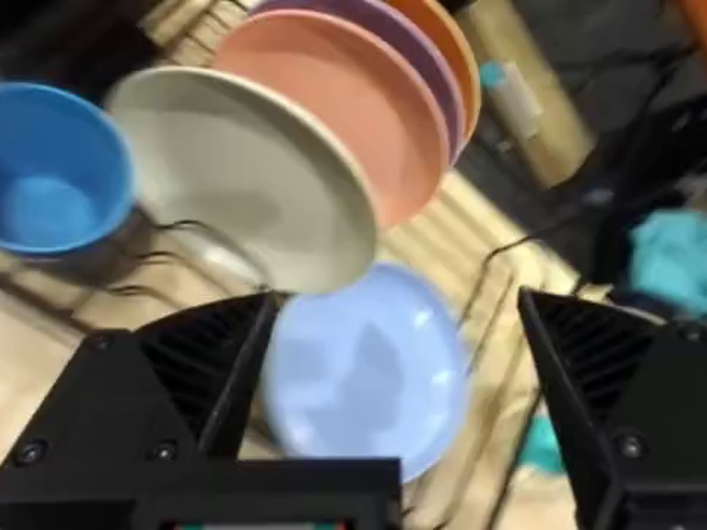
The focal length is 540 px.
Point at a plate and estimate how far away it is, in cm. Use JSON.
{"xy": [246, 170], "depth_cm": 33.8}
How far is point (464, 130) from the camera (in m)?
0.38
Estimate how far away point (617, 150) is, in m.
2.32
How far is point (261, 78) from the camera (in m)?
0.37
